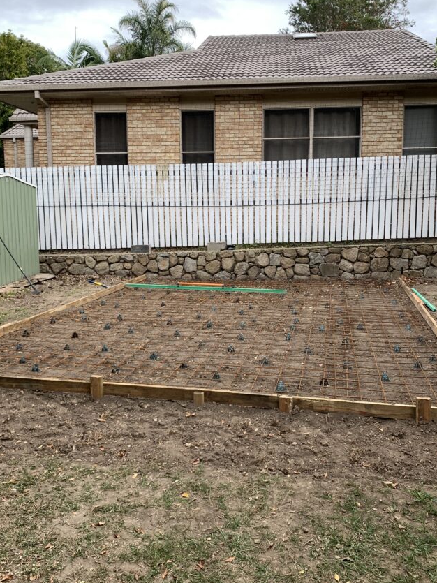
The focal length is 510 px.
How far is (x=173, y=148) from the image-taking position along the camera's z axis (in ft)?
40.5

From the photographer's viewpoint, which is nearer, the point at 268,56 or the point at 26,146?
the point at 268,56

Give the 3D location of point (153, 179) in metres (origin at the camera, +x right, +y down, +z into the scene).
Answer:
(-1.36, -2.38, 10.68)

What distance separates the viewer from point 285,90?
38.5 feet

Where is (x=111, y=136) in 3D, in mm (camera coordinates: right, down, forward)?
(-2671, -3866, 12559)

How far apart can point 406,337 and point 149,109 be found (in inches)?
348

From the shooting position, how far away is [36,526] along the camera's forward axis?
2.56 meters

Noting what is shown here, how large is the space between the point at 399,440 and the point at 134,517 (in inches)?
71.4

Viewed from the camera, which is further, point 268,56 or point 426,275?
point 268,56

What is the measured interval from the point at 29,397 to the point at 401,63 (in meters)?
11.7

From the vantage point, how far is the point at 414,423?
143 inches

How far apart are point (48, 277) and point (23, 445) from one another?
23.3 feet

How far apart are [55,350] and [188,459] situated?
273 cm

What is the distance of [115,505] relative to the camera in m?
2.72

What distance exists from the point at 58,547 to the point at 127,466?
0.78m

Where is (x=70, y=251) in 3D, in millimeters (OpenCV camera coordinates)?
(-3212, -867, 11038)

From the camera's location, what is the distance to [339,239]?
35.0 ft

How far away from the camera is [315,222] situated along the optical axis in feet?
34.9

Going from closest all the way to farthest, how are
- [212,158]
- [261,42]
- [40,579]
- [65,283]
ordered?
[40,579], [65,283], [212,158], [261,42]

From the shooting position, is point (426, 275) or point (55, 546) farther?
point (426, 275)

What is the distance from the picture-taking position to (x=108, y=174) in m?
10.7

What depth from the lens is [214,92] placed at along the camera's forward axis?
466 inches

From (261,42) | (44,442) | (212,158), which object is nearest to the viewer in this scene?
(44,442)
